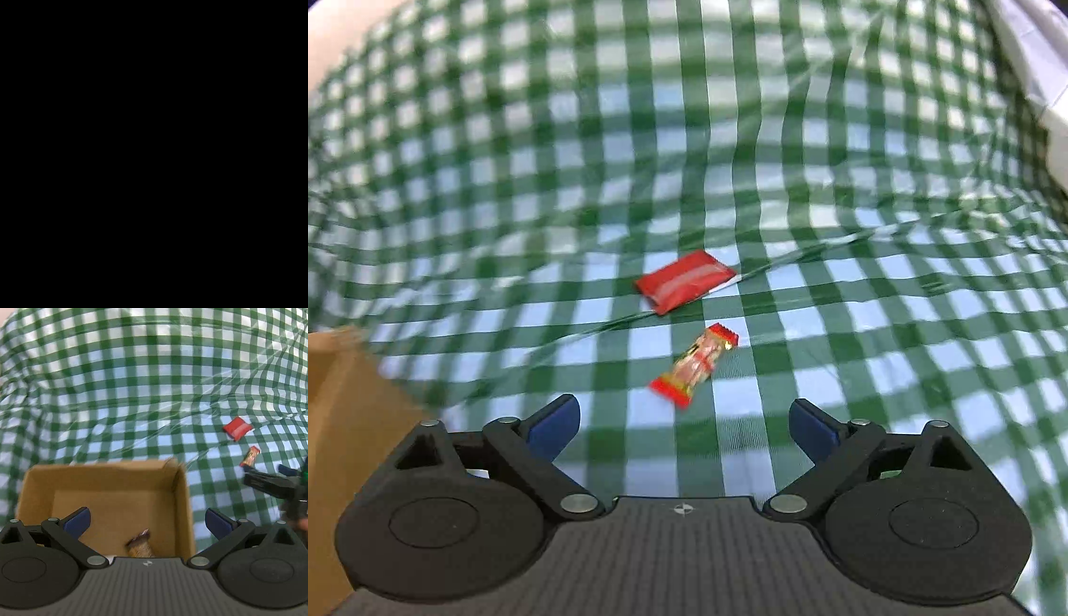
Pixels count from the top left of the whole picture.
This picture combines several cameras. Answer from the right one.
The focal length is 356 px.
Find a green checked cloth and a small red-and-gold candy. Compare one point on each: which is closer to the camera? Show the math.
Green checked cloth: at (879, 190), depth: about 37.0 cm
Small red-and-gold candy: at (695, 365), depth: about 25.1 cm
Compare the depths: 25.1 < 37.0
Closer to the camera: small red-and-gold candy
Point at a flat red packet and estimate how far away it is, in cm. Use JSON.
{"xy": [686, 282], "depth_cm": 31.1}
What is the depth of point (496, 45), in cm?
29.1
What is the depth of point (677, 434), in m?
0.22
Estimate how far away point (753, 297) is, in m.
0.30
